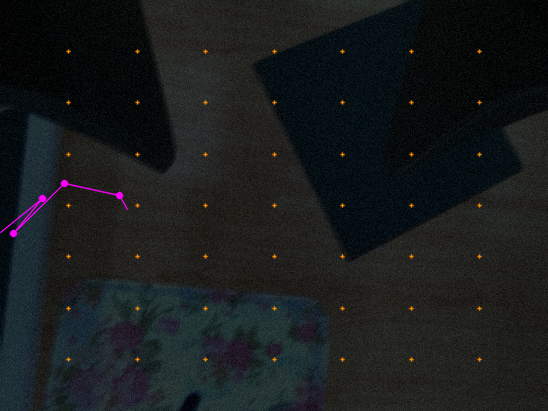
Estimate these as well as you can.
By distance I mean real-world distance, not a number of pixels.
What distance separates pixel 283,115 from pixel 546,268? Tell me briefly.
Somewhere around 297 millimeters.
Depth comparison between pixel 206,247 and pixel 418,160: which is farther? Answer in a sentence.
My answer is pixel 206,247.
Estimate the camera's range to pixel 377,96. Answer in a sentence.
The camera is 346 millimeters from pixel 377,96.
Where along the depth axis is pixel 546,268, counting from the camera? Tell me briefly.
Looks like 353 millimeters.
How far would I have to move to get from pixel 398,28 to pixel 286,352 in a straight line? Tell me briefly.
About 321 millimeters.
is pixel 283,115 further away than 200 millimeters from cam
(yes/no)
yes
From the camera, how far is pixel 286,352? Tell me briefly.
About 314 millimeters from the camera.
